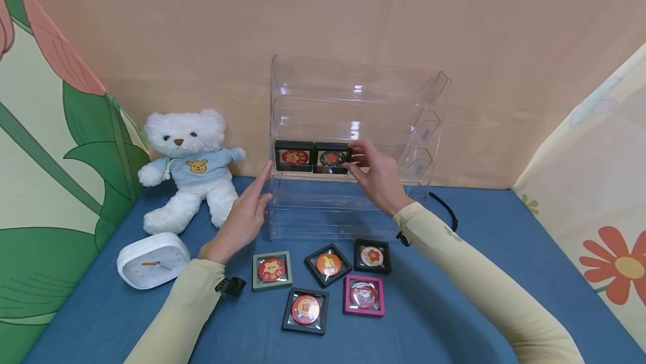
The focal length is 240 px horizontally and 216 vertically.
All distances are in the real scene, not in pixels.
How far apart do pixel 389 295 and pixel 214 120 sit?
53.2cm

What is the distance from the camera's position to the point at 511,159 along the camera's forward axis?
641mm

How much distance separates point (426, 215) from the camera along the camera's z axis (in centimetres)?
37.3

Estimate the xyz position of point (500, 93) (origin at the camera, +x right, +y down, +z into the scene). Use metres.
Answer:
(0.337, -0.190, 0.466)

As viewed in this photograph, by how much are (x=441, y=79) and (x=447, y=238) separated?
323mm

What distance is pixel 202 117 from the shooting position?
19.97 inches

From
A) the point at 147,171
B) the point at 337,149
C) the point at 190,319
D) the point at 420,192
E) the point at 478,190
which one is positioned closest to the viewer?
the point at 190,319

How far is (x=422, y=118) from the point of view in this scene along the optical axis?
20.06 inches

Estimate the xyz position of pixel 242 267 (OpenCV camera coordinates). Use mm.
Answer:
(-163, 183, 460)

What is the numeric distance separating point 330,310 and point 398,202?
0.25 metres

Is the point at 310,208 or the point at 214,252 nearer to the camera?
the point at 214,252

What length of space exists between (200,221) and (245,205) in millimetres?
202

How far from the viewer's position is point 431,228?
0.36 meters

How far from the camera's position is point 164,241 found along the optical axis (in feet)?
1.32

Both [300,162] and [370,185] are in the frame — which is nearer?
[370,185]

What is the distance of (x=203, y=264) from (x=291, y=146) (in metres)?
0.25

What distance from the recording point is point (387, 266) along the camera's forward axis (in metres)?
0.49

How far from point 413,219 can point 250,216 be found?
257mm

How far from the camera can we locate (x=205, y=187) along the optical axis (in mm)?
537

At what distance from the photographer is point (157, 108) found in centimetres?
136.7

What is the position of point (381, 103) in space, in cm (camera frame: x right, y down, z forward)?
(11.3, -18.2, 50.0)

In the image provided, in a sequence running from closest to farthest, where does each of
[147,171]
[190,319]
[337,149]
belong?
[190,319] < [337,149] < [147,171]

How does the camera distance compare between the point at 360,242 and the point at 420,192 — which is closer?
the point at 360,242
